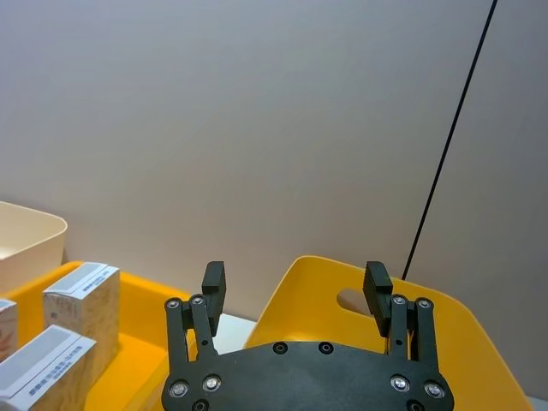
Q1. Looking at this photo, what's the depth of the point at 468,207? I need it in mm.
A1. Around 392 mm.

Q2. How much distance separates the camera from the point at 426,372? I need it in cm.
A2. Around 11.0 cm.

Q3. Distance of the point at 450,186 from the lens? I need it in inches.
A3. Close to 15.3 in.

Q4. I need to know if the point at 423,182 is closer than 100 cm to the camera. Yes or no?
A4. yes

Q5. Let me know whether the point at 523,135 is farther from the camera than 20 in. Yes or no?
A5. no

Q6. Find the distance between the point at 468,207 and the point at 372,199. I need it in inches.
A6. approx 4.4 in

